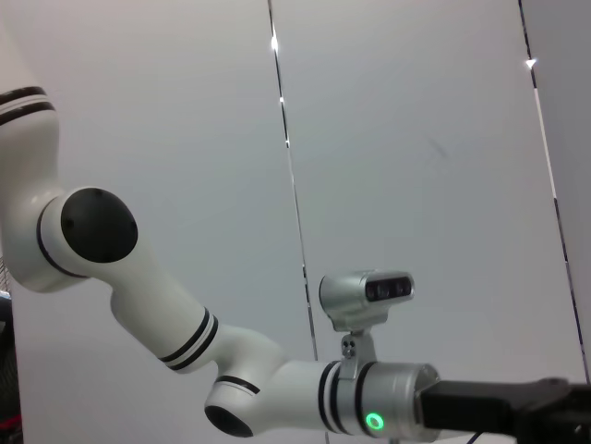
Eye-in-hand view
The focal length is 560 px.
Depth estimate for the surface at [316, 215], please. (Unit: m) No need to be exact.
about 0.84 m

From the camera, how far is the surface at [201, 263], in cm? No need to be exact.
about 82 cm

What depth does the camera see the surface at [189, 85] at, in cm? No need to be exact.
about 84 cm

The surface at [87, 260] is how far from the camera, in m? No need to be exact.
about 0.47 m

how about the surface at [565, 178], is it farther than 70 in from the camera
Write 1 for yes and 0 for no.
0

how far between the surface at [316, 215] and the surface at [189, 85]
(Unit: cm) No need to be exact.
about 27 cm

